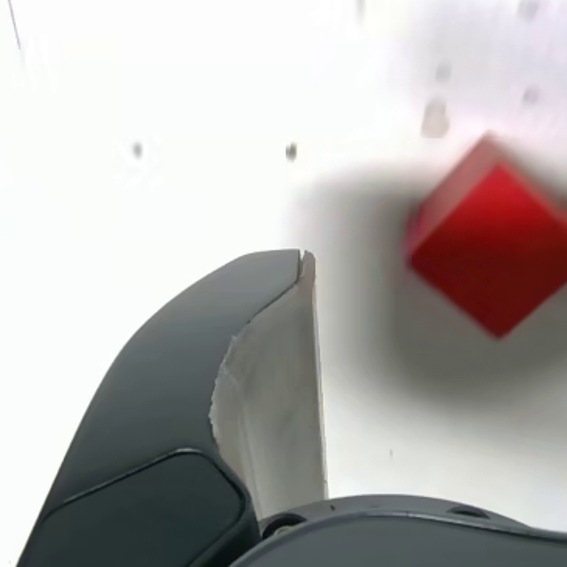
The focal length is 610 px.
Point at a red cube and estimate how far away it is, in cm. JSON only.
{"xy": [490, 241], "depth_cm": 17.3}
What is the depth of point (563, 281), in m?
0.174
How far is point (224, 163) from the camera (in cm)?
21.8
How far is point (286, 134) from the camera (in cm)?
20.9
